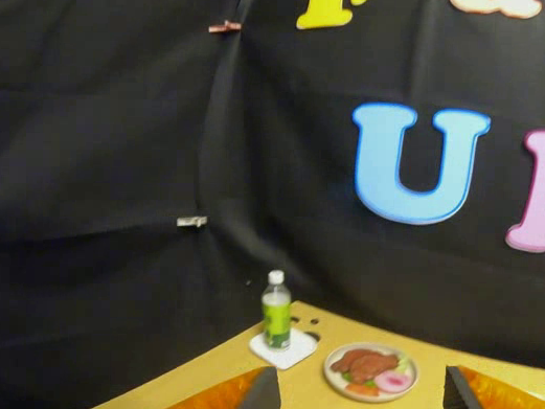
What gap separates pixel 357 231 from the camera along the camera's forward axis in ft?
2.85

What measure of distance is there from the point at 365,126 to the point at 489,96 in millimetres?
313

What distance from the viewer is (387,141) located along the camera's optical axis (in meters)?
0.78

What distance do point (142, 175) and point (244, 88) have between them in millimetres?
440

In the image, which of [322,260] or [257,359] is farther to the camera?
[322,260]

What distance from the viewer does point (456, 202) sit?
69.1cm

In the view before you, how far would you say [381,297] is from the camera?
0.85 meters

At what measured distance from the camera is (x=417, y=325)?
78.6 centimetres

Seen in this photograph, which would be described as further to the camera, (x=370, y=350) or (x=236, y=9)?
(x=236, y=9)

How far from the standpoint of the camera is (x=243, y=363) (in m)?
0.67

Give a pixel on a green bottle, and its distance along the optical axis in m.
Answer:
(276, 311), 0.700 m

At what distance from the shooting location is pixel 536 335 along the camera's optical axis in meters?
0.58

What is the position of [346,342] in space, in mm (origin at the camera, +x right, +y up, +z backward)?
(167, -385, -758)

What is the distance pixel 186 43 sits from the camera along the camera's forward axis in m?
0.97

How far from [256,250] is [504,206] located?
738mm

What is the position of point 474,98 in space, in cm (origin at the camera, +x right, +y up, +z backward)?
(42.5, 28.7, -63.4)

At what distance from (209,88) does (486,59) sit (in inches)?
32.52

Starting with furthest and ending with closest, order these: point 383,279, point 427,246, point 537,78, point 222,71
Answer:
point 222,71 → point 383,279 → point 427,246 → point 537,78
